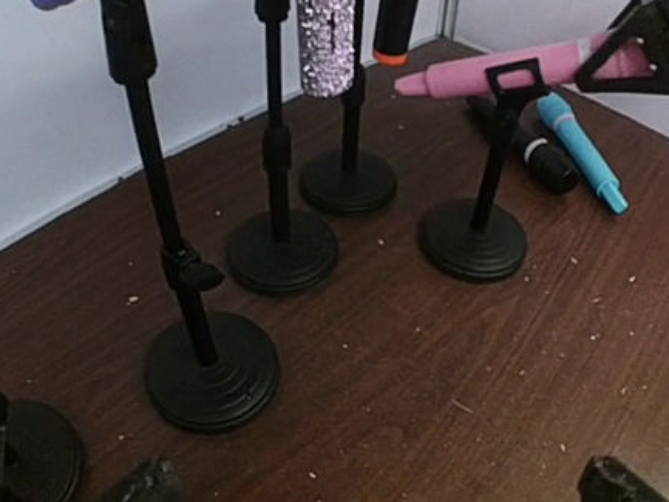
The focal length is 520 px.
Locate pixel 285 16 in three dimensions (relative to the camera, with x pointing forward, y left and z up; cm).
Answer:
(33.1, 3.6, 16.0)

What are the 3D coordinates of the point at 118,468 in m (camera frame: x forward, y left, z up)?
(0.353, 0.166, -0.166)

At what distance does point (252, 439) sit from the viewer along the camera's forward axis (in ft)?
1.238

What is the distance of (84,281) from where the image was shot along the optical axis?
19.01 inches

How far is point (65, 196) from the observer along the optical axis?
581mm

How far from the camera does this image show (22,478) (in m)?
0.322

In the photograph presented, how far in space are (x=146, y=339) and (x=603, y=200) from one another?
535 mm

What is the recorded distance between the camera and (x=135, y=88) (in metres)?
0.230

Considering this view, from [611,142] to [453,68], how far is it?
41.4 centimetres

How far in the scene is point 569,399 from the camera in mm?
396

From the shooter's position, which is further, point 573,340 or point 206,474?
point 573,340

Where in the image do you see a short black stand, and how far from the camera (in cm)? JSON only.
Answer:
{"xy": [475, 246], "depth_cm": 50.2}

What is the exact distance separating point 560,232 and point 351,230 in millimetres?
232

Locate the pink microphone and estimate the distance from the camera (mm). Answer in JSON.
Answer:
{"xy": [464, 76], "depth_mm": 392}

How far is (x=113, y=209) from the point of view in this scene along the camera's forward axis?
561 mm

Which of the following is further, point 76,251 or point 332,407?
point 76,251

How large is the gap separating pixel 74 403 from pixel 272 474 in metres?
0.178

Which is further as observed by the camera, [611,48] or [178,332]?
[178,332]

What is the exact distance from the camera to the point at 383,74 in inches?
31.40
